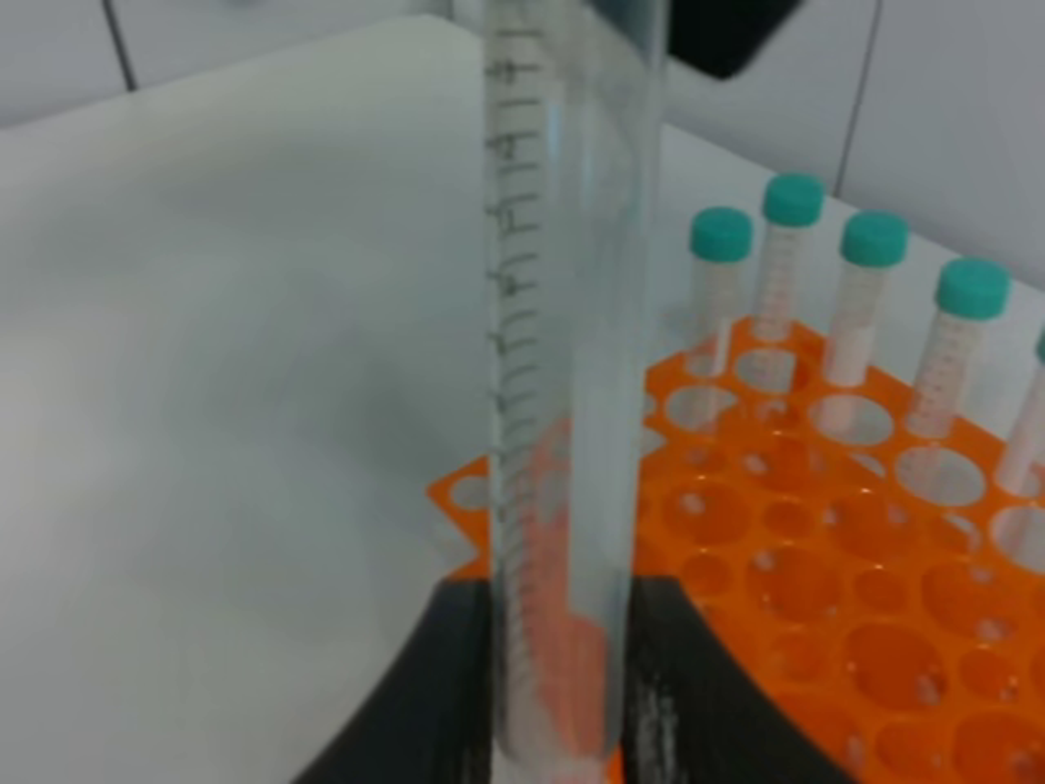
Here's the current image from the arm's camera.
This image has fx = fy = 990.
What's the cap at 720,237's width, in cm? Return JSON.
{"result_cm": 2.0}
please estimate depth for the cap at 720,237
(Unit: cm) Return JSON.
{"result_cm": 33.3}
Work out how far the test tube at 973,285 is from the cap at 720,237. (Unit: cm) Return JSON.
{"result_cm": 7.9}
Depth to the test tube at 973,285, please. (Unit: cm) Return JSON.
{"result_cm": 29.6}
